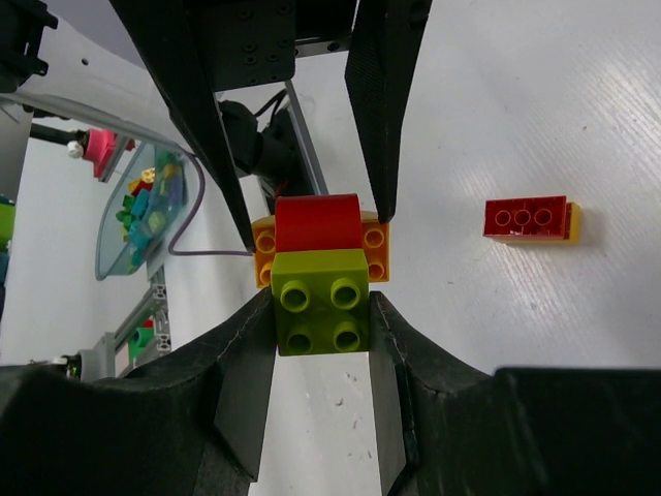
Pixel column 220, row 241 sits 775 mm from the camera.
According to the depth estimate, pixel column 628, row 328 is 292 mm from the camera.
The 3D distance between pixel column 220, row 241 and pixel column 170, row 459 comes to 744 mm.
